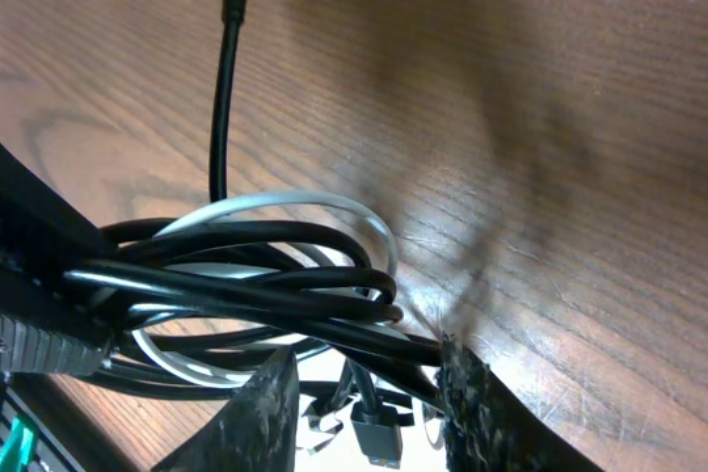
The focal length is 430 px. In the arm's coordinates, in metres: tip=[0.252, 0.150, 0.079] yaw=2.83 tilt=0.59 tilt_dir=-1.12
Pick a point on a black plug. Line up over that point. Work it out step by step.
Black plug: at (378, 437)
Going straight down, the gripper lands at: (448, 315)
Offset right in the image ~ -0.008 m
Offset up in the image ~ -0.028 m
Image right, in the arm's axes = (cos(yaw), sin(yaw)) = (cos(2.83), sin(2.83)) = (-0.952, 0.307)
Image up, in the arm's axes = (-sin(yaw), cos(yaw)) = (-0.307, -0.952)
Move = offset right * image right + offset up * image up = -0.008 * (-0.952, 0.307) + (-0.028) * (-0.307, -0.952) = (0.016, 0.024) m
New position = tip + move = (0.252, 0.150) + (0.016, 0.024) = (0.268, 0.174) m
Distance to move = sqrt(0.016**2 + 0.024**2) = 0.029 m
Lined up before moving (within 0.02 m)? 0.029 >= 0.02, so no
